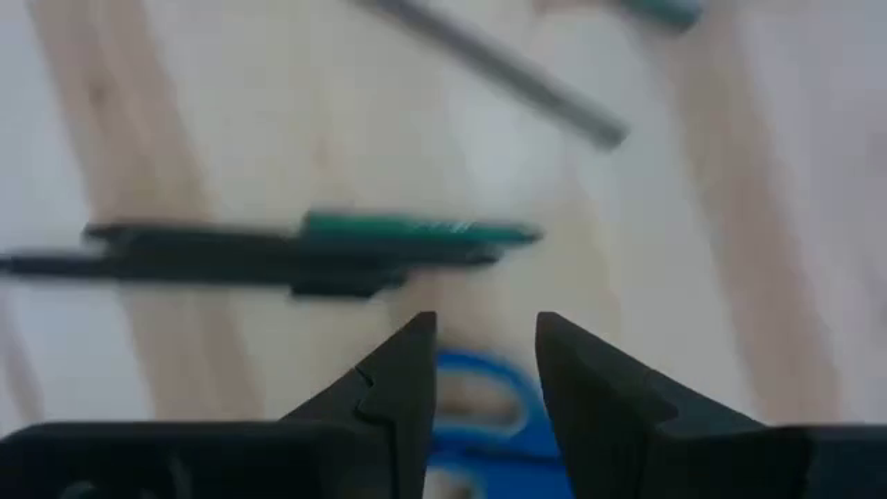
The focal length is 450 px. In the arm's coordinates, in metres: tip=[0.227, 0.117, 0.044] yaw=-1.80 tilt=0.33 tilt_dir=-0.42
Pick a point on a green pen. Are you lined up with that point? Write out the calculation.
Green pen: pixel (334, 223)
Spot straight below the gripper: (461, 296)
Error right in the picture ≈ -0.047 m
Error up in the picture ≈ 0.027 m
Picture right, in the arm's axes = (cos(yaw), sin(yaw)) = (cos(-1.80), sin(-1.80)) = (-0.227, -0.974)
Picture up, in the arm's axes = (-sin(yaw), cos(yaw)) = (0.974, -0.227)
Move = error right × picture right + error up × picture up = -0.047 × (-0.227, -0.974) + 0.027 × (0.974, -0.227) = (0.037, 0.040) m
New position = tip + move = (0.227, 0.117) + (0.037, 0.040) = (0.264, 0.157) m
Distance to move = √(0.037² + 0.040²) = 0.054 m
Lined up (within 0.02 m)? 0.054 ≥ 0.02, so no
